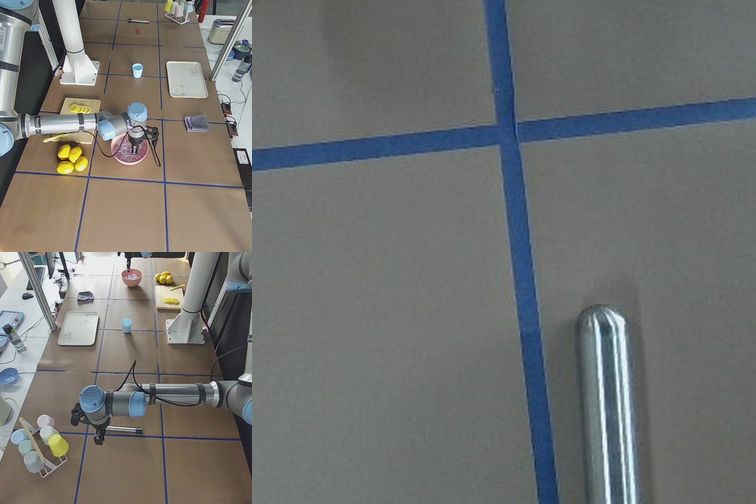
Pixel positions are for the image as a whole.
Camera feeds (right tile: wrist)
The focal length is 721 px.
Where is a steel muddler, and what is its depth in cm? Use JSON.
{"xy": [612, 464], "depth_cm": 33.1}
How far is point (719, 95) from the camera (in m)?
0.34
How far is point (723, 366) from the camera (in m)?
0.34
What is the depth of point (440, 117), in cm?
33.4
